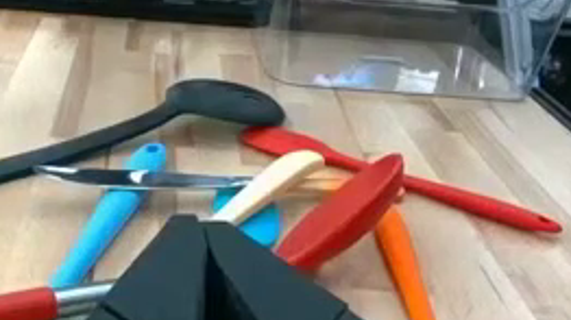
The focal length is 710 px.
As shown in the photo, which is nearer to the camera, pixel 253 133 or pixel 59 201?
pixel 59 201

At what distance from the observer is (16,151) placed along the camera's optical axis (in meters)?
0.44

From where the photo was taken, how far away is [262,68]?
0.64 m

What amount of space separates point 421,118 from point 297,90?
0.10m

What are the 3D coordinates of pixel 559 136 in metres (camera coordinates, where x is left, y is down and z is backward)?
(-0.209, -0.020, -0.608)

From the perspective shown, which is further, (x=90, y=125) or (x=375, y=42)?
(x=375, y=42)

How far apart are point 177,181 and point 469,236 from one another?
0.573 feet

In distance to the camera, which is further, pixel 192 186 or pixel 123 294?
pixel 192 186

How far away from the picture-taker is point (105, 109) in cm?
51.3

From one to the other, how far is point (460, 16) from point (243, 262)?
24.15 inches

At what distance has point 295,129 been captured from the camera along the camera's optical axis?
543 millimetres

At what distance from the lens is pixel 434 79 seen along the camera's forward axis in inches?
25.85

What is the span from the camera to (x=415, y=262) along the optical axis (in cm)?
40.4

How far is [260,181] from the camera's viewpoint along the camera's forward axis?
0.42 meters

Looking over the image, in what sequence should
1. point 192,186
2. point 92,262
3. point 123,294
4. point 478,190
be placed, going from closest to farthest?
point 123,294, point 92,262, point 192,186, point 478,190

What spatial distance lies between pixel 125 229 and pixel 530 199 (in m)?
0.27

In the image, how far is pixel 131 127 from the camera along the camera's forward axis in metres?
0.47

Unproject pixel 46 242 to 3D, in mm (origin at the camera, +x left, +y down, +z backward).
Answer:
(127, 45, -362)

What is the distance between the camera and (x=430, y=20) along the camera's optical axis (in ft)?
2.18

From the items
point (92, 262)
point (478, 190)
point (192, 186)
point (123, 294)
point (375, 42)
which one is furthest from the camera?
point (375, 42)

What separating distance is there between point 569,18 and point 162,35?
46.8cm

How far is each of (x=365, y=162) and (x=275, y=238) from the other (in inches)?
5.24

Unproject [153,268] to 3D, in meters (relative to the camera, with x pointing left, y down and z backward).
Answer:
(0.016, 0.013, -0.086)
